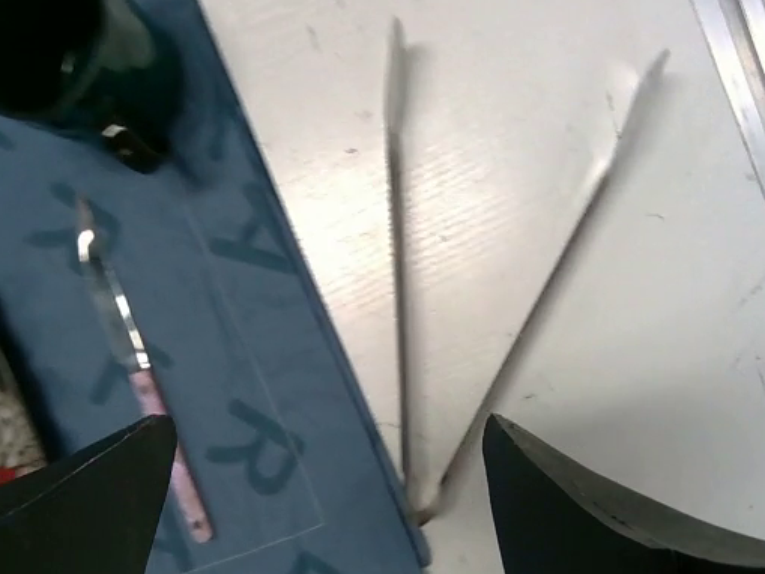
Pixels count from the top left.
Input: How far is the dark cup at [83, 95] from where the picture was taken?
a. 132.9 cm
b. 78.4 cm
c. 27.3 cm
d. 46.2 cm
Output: c
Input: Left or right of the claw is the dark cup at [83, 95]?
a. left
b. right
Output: a
